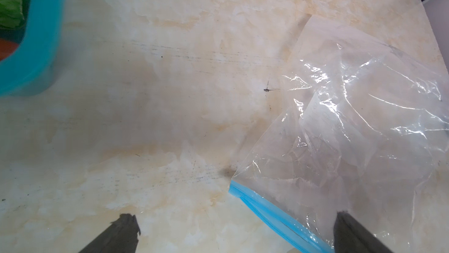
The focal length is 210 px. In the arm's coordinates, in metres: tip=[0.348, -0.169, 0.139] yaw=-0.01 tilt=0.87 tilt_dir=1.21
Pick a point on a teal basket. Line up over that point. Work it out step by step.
Teal basket: pixel (20, 74)
Spot straight below the gripper: (182, 205)
Gap right in the picture ≈ -0.101 m
Gap up in the picture ≈ 0.063 m
Picture right, in the arm's axes = (cos(yaw), sin(yaw)) = (cos(-0.01), sin(-0.01)) = (1.000, -0.010)
Picture up, in the arm's axes = (-sin(yaw), cos(yaw)) = (0.010, 1.000)
Move = gap right × picture right + gap up × picture up = -0.101 × (1.000, -0.010) + 0.063 × (0.010, 1.000) = (-0.100, 0.064) m
Target = tip + move = (0.348, -0.169) + (-0.100, 0.064) = (0.248, -0.105) m
Distance to move = √((-0.100)² + 0.064²) = 0.119 m
Already lined up (within 0.02 m)? 0.119 ≥ 0.02, so no
